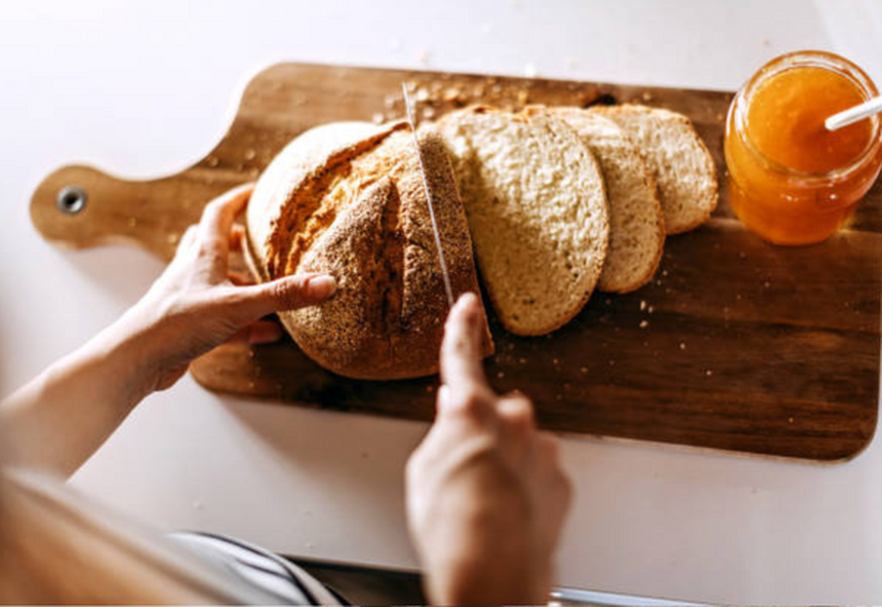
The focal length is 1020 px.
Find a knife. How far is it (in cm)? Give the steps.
Position in the image: (428, 197)
Edges: (402, 83), (452, 306)
Size in the image = sqrt((452 - 402)**2 + (306 - 83)**2) = 229 px
Real size ~ 14.1 cm
Distance from the camera = focal length * real size / size in the image = 1020 * 14.1 / 229 = 62.8 cm
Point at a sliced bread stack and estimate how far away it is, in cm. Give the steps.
Position in the image: (574, 202)
Edges: (471, 228), (712, 163)
Size in the image = sqrt((712 - 471)**2 + (228 - 163)**2) = 250 px
Real size ~ 16.8 cm
Distance from the camera = focal length * real size / size in the image = 1020 * 16.8 / 250 = 68.5 cm
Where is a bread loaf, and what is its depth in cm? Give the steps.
Position in the image: (365, 246)
Edges: (327, 125), (403, 375)
Size in the image = sqrt((403 - 327)**2 + (375 - 125)**2) = 261 px
Real size ~ 16.5 cm
Distance from the camera = focal length * real size / size in the image = 1020 * 16.5 / 261 = 64.5 cm
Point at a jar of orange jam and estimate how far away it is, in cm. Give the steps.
Position in the image: (800, 147)
Edges: (784, 243), (818, 52)
Size in the image = sqrt((818 - 784)**2 + (243 - 52)**2) = 194 px
Real size ~ 12.4 cm
Distance from the camera = focal length * real size / size in the image = 1020 * 12.4 / 194 = 65.2 cm
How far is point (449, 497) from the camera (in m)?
0.45
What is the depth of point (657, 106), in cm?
73.7
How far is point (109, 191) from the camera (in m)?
0.74
